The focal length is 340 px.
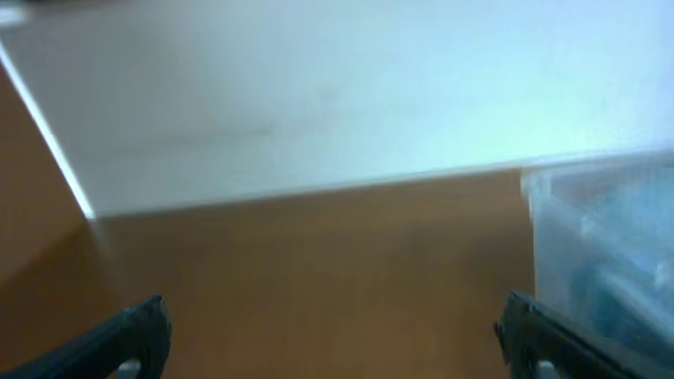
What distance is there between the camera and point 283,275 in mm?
424

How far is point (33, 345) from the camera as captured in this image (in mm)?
374

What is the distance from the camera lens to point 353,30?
1.740 ft

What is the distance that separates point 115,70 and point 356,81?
1.316 feet

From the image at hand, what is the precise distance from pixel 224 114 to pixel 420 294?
436 mm

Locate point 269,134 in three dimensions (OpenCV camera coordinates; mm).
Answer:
(-122, -99, 603)

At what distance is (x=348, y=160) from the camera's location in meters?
0.622

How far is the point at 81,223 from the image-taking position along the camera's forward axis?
646mm

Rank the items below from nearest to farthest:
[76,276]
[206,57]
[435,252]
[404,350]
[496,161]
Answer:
[404,350]
[435,252]
[76,276]
[206,57]
[496,161]

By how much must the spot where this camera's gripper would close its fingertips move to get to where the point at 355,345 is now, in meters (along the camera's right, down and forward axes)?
(0.017, 0.111, 0.222)

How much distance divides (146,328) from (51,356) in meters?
0.022

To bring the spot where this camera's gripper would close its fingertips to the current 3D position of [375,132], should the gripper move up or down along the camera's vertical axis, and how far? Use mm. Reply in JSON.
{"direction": "up", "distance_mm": 136}

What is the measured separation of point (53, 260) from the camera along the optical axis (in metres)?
0.535

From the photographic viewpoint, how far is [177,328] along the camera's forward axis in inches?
14.44

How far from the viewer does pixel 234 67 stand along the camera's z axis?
0.558 m

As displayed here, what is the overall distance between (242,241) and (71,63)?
0.417 m

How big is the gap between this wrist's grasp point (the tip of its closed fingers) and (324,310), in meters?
0.283

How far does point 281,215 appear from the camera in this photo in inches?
22.18

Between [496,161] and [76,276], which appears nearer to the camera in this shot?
[76,276]

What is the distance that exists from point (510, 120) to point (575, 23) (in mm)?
166

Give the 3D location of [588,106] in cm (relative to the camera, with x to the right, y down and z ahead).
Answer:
(42.4, -14.2, 57.4)

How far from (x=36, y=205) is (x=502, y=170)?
80.5 centimetres

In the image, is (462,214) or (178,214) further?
(178,214)

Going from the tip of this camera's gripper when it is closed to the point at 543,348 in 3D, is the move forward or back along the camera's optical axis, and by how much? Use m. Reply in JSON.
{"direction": "back", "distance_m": 0.019}

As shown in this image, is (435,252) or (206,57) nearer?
(435,252)

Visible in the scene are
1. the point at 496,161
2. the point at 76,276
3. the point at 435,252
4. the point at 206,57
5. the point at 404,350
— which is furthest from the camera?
the point at 496,161

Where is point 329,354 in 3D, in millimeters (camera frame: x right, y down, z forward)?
(-8, 150, 313)
